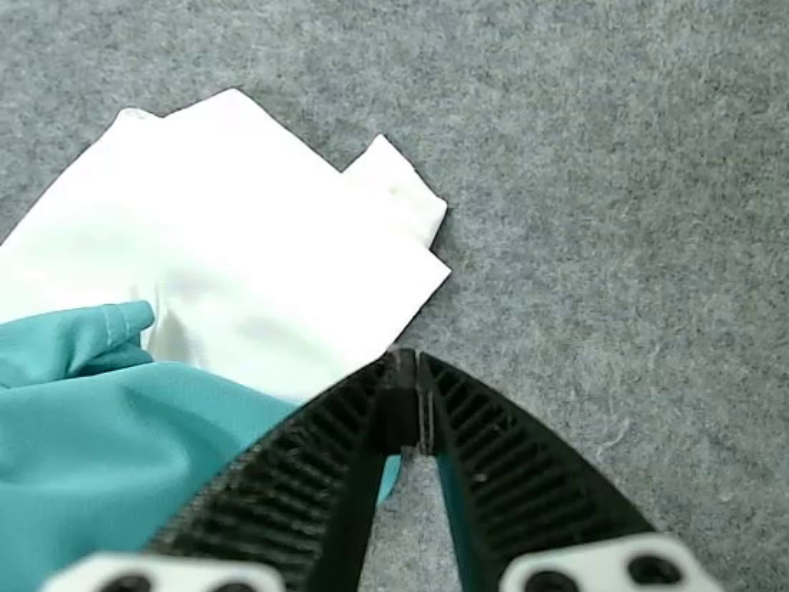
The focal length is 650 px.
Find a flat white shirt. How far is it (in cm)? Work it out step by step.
Position in the image: (244, 240)
Edges: (49, 187), (434, 292)
Apparent span = sqrt((434 - 49)**2 + (292 - 187)**2) = 399 px
Actual span ~ 14.2 cm
Distance = focal length * actual span / apparent span = 650 * 14.2 / 399 = 23.1 cm
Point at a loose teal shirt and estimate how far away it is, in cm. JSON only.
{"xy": [129, 427], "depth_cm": 17.7}
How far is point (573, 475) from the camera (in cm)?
9.3
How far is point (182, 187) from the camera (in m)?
0.232
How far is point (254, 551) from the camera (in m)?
0.080
